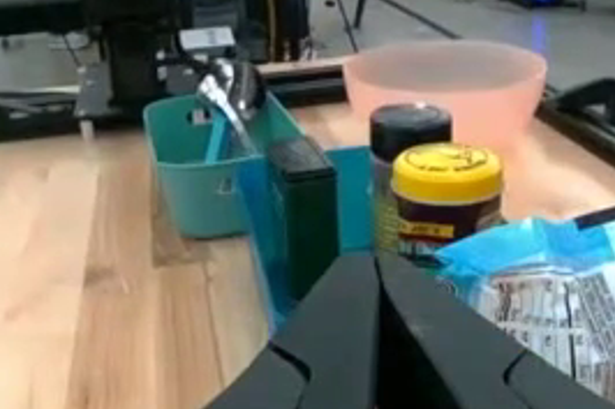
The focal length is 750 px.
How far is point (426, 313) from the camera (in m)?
0.08
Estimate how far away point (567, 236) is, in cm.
23.1
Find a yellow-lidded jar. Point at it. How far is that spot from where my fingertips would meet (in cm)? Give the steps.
Where the fingertips would meet: at (380, 288), depth ≈ 10.9 cm
Yellow-lidded jar: at (447, 174), depth ≈ 32.0 cm
Forward = object depth - fingertip depth = 32.0 - 10.9 = 21.1 cm
Right of the fingertips ≈ 4.9 cm
Down from the fingertips ≈ -1.3 cm
Distance = sqrt(forward^2 + right^2 + down^2) = sqrt(21.1^2 + 4.9^2 + (-1.3)^2) = 21.7 cm
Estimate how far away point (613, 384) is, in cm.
21.1
